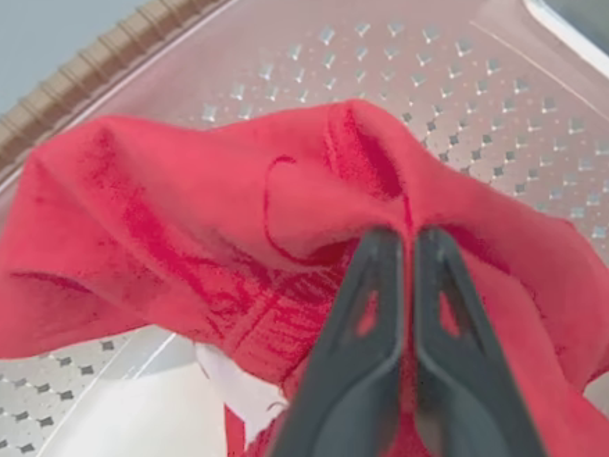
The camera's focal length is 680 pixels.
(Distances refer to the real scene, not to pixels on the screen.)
The distance separating point (457, 49) and point (379, 57) is roughly 1.1 inches.
The distance from the camera to point (147, 396) is 11.4 inches.
The scene depth at point (457, 49) is 9.7 inches.
